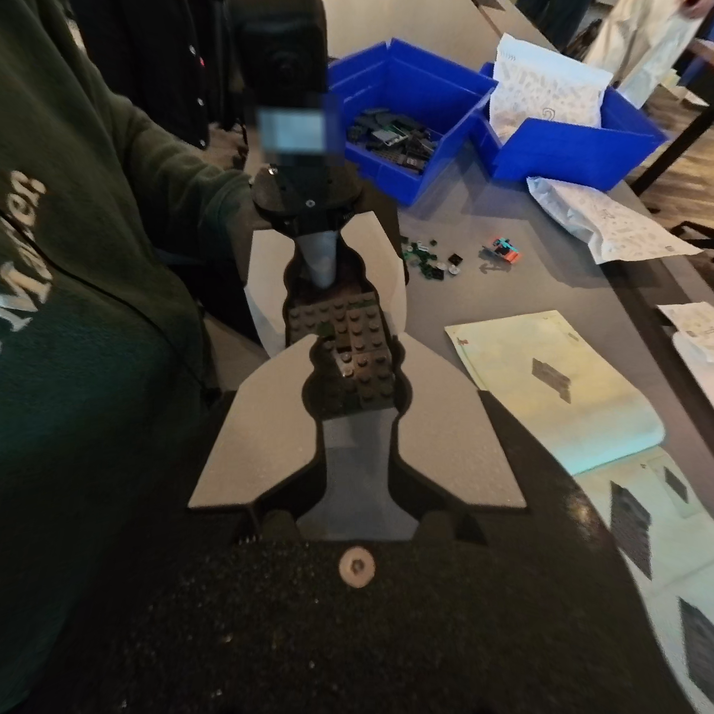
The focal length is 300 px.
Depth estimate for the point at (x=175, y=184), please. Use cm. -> 29.9 centimeters.
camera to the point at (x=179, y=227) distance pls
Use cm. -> 31.6 centimeters.
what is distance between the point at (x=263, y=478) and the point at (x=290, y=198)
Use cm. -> 17.8 centimeters.
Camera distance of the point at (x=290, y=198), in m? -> 0.190 meters.
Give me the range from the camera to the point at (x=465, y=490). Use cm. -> 6.5 centimeters.
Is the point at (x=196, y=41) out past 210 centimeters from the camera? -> No.
